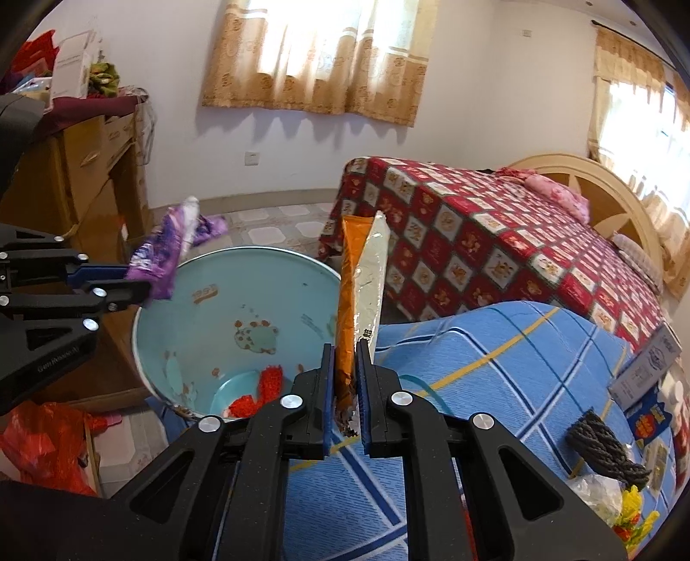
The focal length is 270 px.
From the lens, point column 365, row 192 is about 37.9 inches away.
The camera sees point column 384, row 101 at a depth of 61.8 inches.
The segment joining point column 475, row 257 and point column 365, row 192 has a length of 19.8 inches.
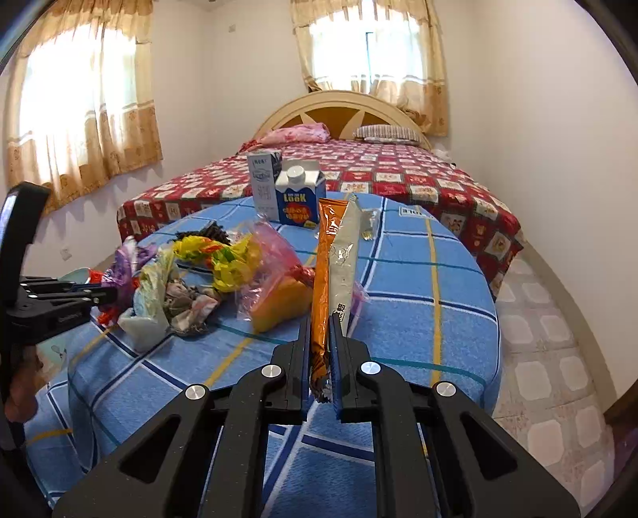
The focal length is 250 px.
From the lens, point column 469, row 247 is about 23.9 inches away.
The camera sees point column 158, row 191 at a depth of 36.9 inches.
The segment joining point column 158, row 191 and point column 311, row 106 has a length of 77.1 inches.
